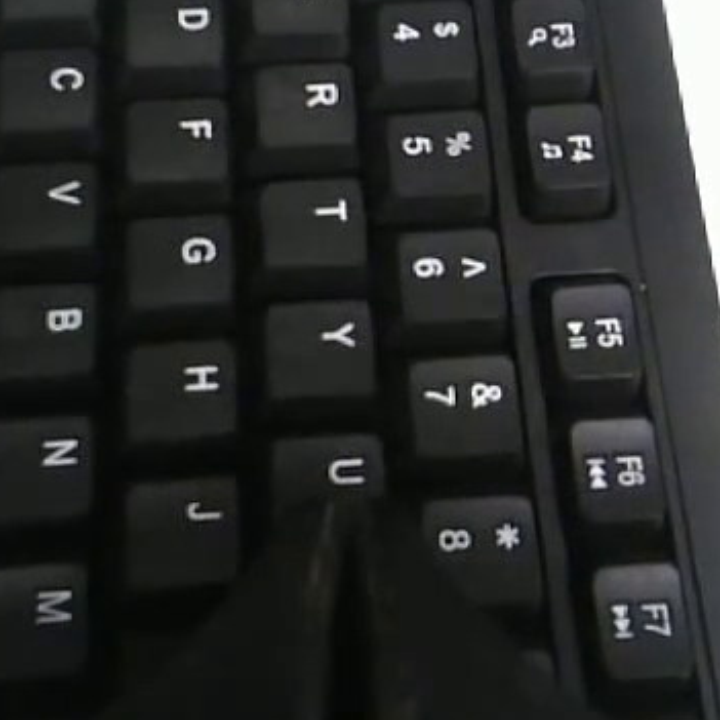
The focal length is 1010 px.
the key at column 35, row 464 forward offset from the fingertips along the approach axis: 0.02 m.
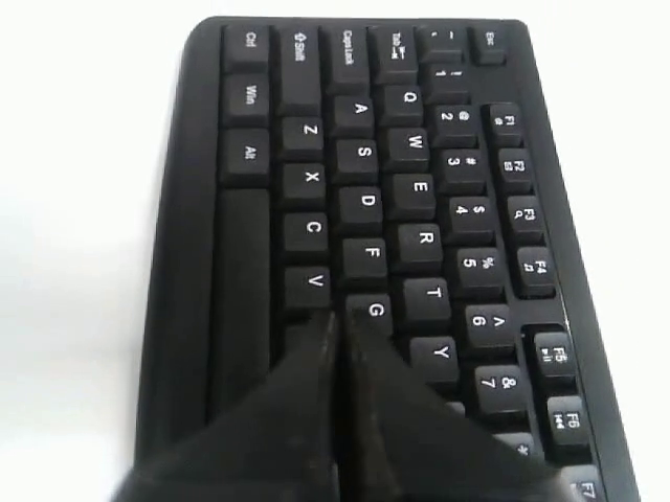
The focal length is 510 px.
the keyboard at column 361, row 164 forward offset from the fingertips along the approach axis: 0.08 m.
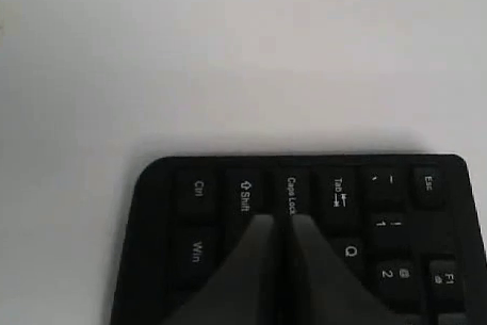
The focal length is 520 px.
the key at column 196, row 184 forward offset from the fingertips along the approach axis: 0.09 m.
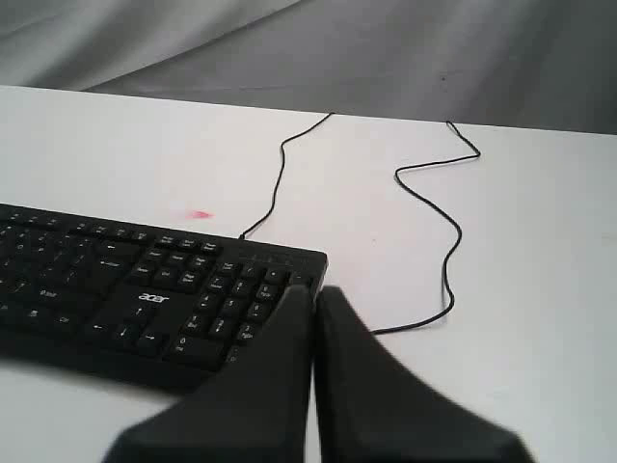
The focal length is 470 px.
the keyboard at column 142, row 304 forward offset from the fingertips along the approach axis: 0.18 m.
